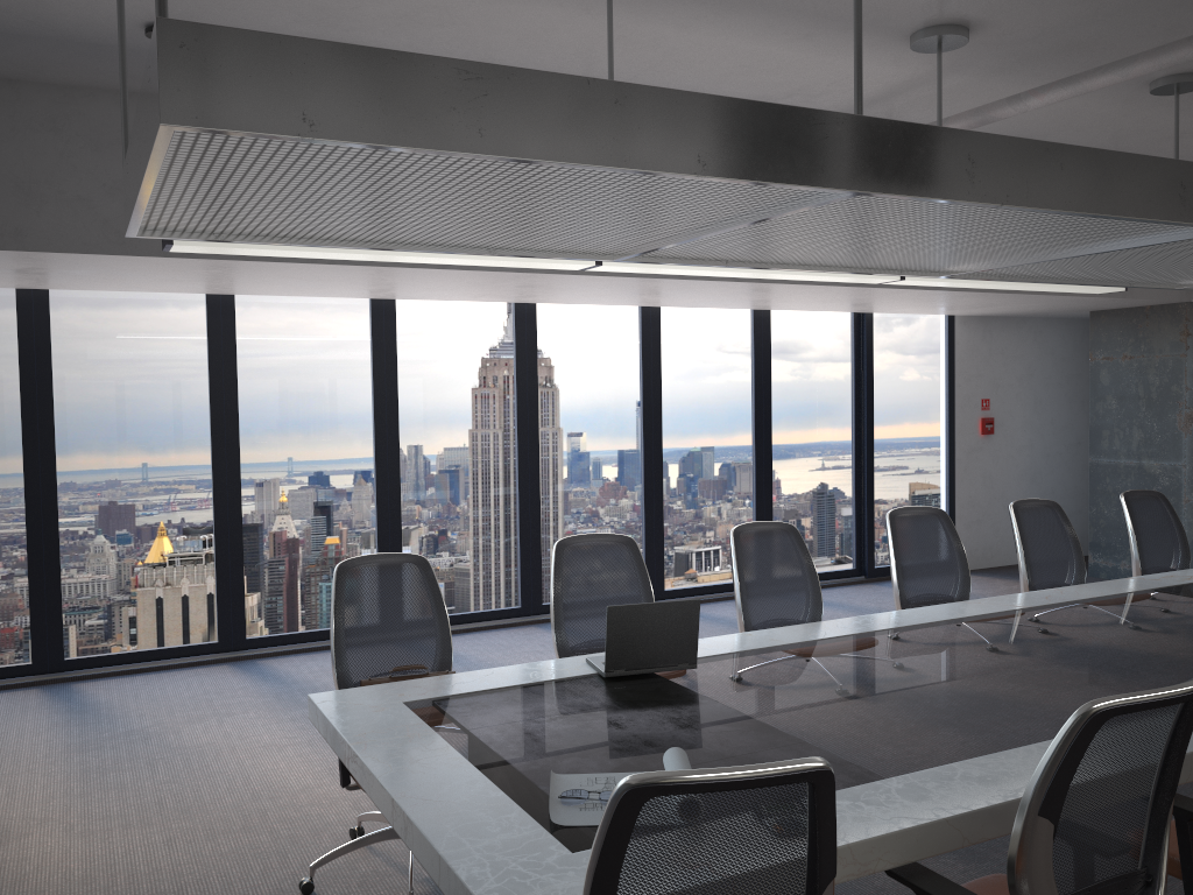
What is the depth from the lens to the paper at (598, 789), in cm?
268.1
